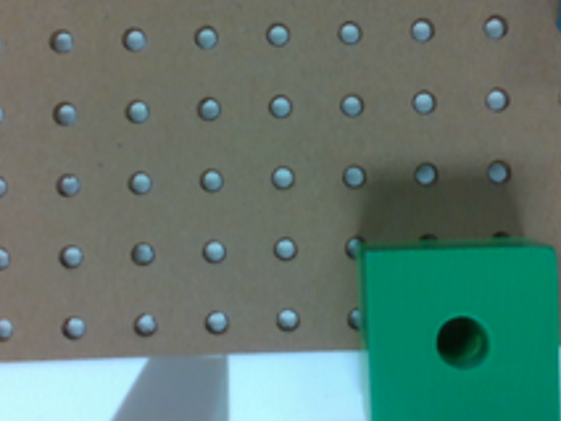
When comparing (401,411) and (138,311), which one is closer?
(401,411)

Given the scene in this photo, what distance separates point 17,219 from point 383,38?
140 mm

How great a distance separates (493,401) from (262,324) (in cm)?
7.9

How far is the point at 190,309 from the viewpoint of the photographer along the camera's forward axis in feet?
0.917

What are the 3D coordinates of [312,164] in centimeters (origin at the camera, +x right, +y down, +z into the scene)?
(1.1, -1.6, 27.7)

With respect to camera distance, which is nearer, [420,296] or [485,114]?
[420,296]

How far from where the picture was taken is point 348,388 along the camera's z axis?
0.285 metres

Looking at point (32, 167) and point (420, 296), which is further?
point (32, 167)

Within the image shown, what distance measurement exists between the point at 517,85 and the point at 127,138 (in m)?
0.134

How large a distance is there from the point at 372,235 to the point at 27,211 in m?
0.118

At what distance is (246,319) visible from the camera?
280 millimetres

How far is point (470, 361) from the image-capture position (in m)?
0.257

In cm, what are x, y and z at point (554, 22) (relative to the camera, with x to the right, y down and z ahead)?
(9.3, -6.4, 27.5)

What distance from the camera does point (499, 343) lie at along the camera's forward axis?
25.1 centimetres

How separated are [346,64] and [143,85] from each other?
70 millimetres

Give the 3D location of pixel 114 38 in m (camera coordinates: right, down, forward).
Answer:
(-0.057, -0.059, 0.273)

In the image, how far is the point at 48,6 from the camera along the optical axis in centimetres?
27.2

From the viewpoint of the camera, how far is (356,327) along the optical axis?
28.2cm

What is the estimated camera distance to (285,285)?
0.916 ft

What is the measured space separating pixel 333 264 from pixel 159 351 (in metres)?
0.067

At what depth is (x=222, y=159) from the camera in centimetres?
27.6
